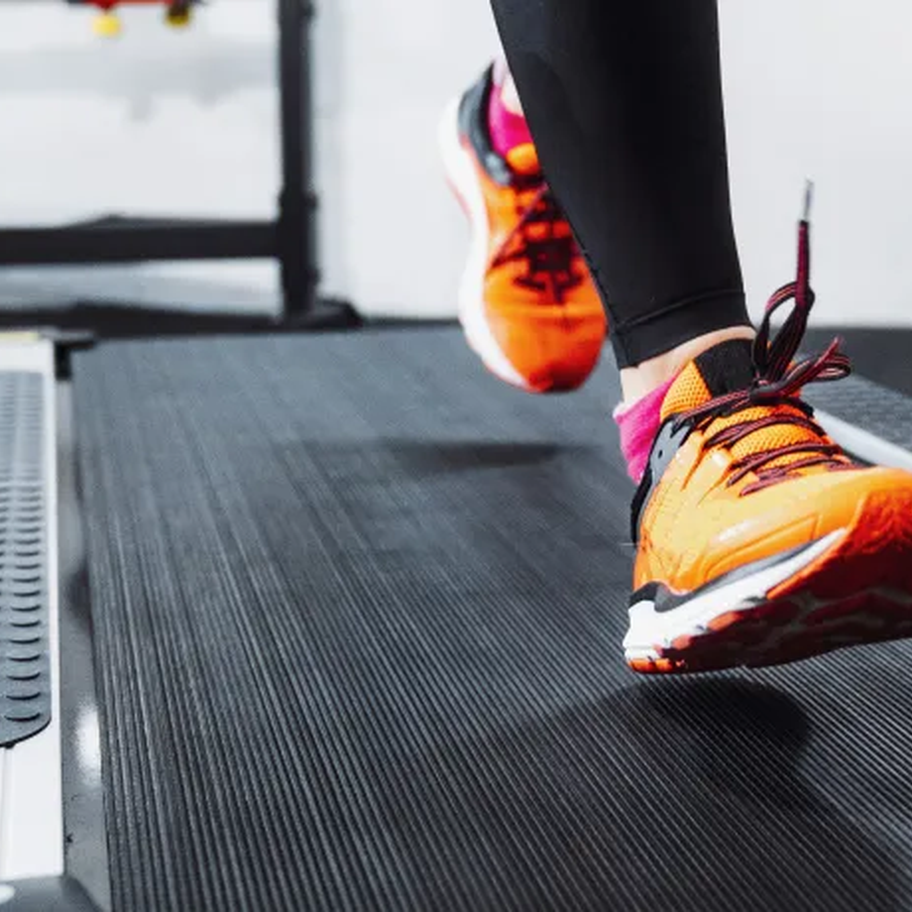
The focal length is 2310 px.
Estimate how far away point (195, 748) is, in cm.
122.3
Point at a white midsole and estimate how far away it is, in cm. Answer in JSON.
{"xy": [758, 587], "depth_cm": 113.3}
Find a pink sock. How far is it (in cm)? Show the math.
Position in the image: (639, 429)
Edge pixels: (629, 476), (665, 383)
Apparent size = sqrt((665 - 629)**2 + (476 - 383)**2) = 100 px
True size ~ 5.7 cm
Distance from the camera = focal length * true size / apparent size = 2310 * 5.7 / 100 = 131.7 cm
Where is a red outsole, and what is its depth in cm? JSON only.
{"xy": [847, 593], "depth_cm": 112.1}
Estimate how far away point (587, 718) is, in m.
1.263
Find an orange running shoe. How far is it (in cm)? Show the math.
Position in the image: (782, 522)
Edge pixels: (679, 375), (865, 641)
Apparent size = sqrt((865 - 679)**2 + (641 - 375)**2) = 325 px
True size ~ 16.3 cm
Distance from the camera = focal length * true size / apparent size = 2310 * 16.3 / 325 = 115.9 cm
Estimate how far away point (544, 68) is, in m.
1.259
